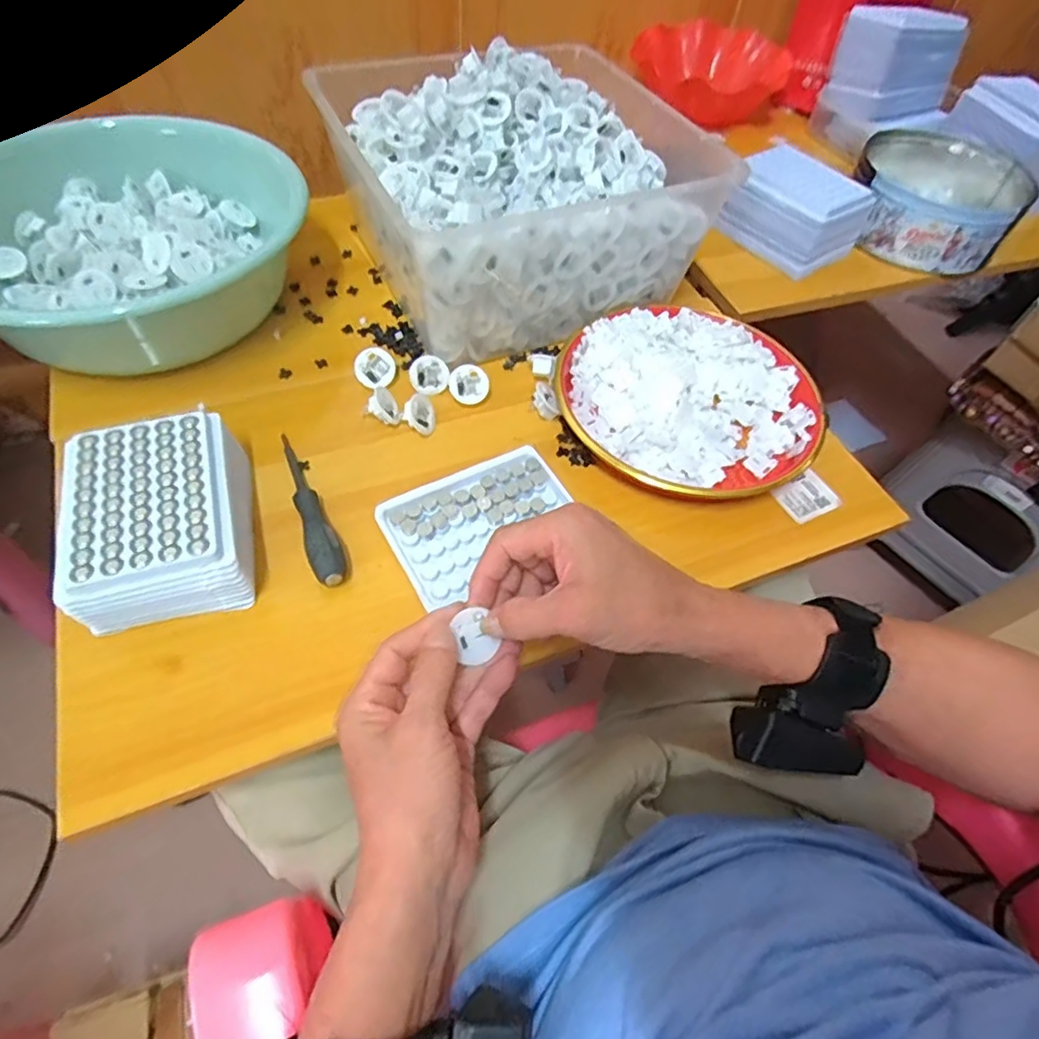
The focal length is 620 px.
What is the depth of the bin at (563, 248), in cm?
57.6
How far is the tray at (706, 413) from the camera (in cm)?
53.4
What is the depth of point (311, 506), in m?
0.431
